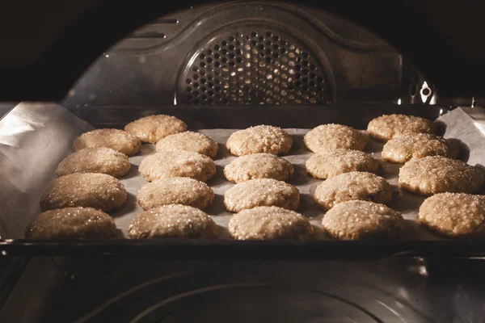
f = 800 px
Give me the range from the camera to the cookie near column 72, row 224. (Unit: centimetres)

68.6 cm.

Give the 3D distance separating the perforated metal fan cover near column 251, row 71 and the cookie near column 72, row 224. (Unit: centimetres)

24.9 cm.

Taking the spot at column 466, row 73 as the closer one, how much farther is the perforated metal fan cover near column 251, row 71? (Unit: centimetres)

32.4 cm.

From where this photo was taken, how far away is the spot at column 282, row 77? (Unit: centimetres)

81.8 cm.

Say the depth of the spot at column 338, row 52. (Unit: centimetres)

80.6 cm.

Compute the depth of the spot at column 351, row 138 in camera coordinates. (Unit: centimetres)

84.6 cm.

